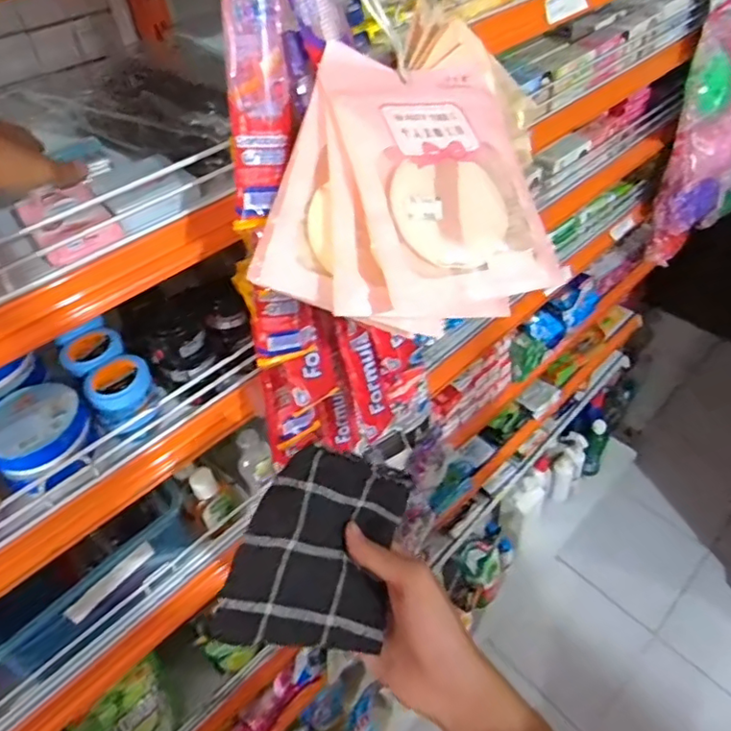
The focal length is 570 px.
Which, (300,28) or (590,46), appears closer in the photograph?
(300,28)

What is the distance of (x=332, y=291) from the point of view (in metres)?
0.334

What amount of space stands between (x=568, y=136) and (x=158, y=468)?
0.682 metres

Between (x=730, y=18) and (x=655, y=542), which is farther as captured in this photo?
(x=655, y=542)

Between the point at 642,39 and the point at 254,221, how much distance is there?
731 millimetres

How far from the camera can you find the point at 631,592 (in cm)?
148.6

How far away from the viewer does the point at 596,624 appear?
1454 millimetres

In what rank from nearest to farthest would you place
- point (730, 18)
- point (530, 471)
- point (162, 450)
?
point (162, 450) < point (730, 18) < point (530, 471)

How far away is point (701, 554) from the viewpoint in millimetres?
1526

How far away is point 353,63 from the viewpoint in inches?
13.76

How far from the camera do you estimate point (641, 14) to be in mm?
763

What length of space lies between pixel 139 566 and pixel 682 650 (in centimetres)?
131.7

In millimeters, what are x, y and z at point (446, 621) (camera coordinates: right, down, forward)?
(49, 157, 387)

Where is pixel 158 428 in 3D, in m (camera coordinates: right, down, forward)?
(-0.193, 0.055, 0.525)

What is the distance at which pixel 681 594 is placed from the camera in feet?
4.849

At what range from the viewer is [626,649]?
143.0 centimetres

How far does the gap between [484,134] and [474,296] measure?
0.113 m

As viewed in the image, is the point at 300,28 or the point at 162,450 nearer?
the point at 300,28

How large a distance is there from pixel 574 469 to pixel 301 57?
139.1 cm

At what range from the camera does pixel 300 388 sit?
469 mm

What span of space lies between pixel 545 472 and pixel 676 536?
388 mm

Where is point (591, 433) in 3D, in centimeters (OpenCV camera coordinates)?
(57.0, 15.9, 152.6)

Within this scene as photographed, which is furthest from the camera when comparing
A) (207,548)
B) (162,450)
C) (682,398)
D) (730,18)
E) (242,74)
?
(682,398)
